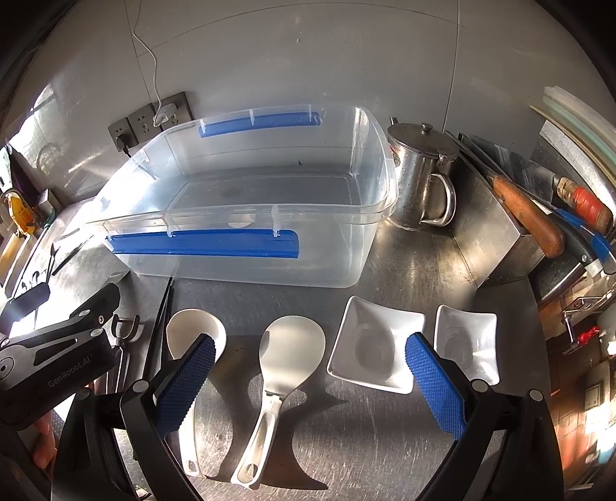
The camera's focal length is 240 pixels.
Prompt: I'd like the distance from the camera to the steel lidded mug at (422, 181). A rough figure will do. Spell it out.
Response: Two hundred fifty-eight millimetres

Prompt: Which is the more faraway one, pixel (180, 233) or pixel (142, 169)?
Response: Pixel (142, 169)

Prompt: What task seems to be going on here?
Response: Possibly sorting or putting away kitchen items.

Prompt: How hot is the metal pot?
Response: Can't tell from the photo.

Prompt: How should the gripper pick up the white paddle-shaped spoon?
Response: Close the jaws around its narrow handle and lift it gently.

